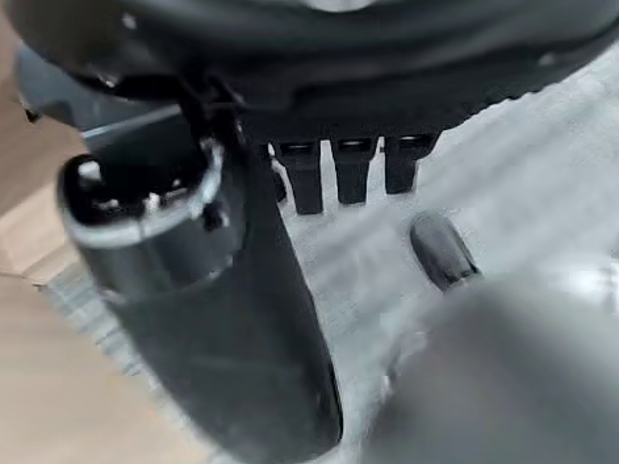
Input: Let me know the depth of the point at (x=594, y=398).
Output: Maybe 0.137 m.
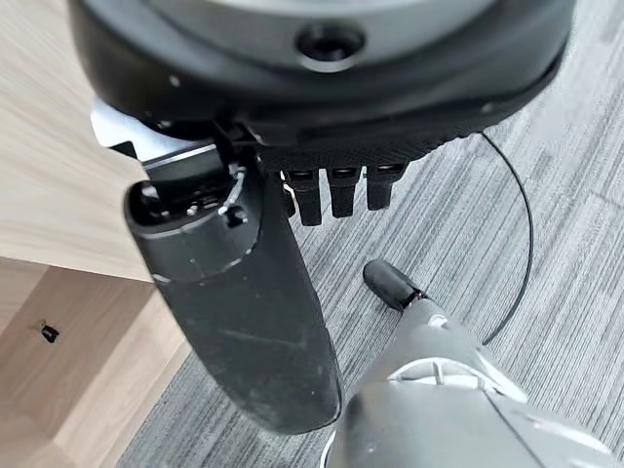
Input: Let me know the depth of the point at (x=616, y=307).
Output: Maybe 0.530 m.
